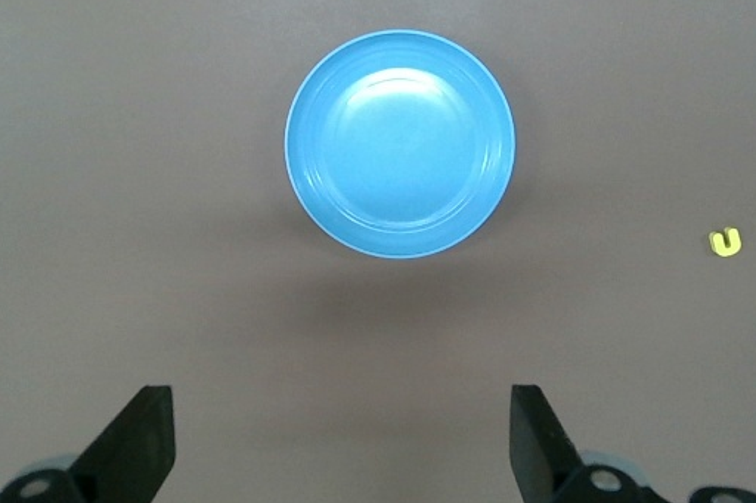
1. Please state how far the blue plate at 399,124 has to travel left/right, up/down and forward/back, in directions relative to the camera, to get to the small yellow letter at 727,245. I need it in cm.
30.3 cm to the right, 10.9 cm down, 1.6 cm forward
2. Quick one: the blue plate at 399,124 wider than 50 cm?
no
